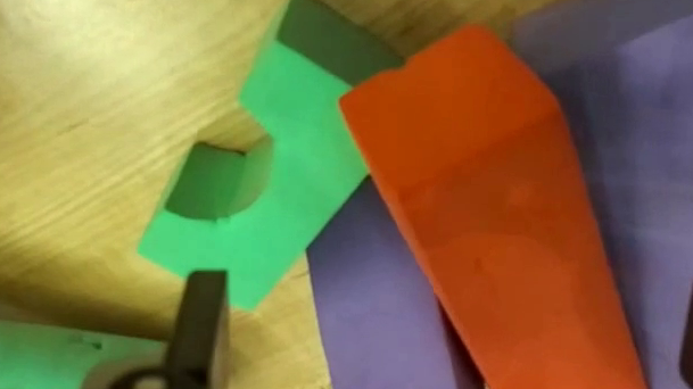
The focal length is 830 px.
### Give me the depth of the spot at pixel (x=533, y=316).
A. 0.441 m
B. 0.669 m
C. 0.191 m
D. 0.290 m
C

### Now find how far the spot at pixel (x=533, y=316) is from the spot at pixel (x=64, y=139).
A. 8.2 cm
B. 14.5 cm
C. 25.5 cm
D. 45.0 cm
B

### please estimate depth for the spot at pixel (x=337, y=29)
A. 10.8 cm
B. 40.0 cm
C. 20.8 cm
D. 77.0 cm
C

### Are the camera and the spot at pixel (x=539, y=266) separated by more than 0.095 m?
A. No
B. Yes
B

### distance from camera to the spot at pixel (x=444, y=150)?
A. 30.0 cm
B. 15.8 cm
B

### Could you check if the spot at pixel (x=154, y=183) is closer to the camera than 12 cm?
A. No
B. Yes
A

